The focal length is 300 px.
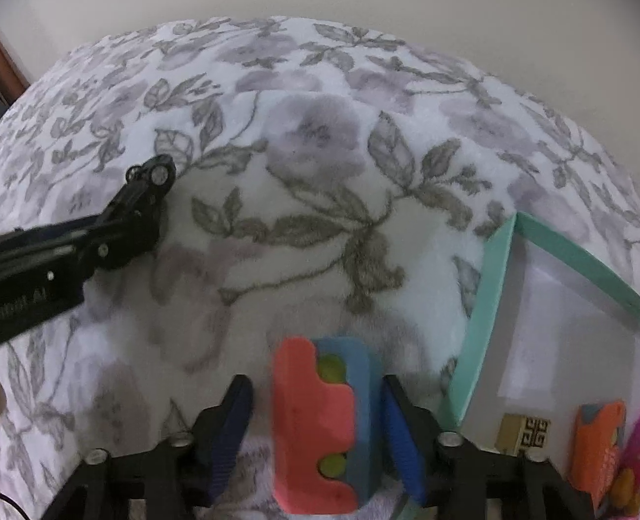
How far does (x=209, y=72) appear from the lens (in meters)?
0.215

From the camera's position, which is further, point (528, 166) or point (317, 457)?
point (528, 166)

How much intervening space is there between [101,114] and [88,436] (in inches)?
10.73

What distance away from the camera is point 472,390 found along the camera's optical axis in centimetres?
8.8

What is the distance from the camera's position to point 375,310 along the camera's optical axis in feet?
0.430

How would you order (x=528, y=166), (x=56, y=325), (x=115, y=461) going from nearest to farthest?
(x=115, y=461), (x=56, y=325), (x=528, y=166)

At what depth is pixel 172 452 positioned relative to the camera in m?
0.061

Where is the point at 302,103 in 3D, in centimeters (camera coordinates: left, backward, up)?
(1.0, -17.7, 10.2)

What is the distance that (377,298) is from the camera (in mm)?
133

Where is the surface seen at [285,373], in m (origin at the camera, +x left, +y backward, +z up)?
(0.012, -0.099, -0.039)

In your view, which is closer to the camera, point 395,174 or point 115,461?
point 115,461

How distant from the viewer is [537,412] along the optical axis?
0.106 meters

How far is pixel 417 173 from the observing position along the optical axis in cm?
16.1

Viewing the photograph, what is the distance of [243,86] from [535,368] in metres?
0.262

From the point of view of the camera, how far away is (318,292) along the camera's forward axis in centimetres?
13.5

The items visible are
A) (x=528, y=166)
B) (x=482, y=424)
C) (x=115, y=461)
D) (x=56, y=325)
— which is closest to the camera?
(x=115, y=461)

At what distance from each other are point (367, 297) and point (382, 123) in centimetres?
10.6

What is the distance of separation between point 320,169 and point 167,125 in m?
0.125

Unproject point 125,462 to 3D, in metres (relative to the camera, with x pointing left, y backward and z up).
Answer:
(0.054, -0.056, -0.053)

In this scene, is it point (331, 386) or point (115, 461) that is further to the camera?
point (331, 386)

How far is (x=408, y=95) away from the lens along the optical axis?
19.3 centimetres

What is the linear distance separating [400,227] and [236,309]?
8.8 cm

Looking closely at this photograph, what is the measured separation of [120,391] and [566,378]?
0.760 ft
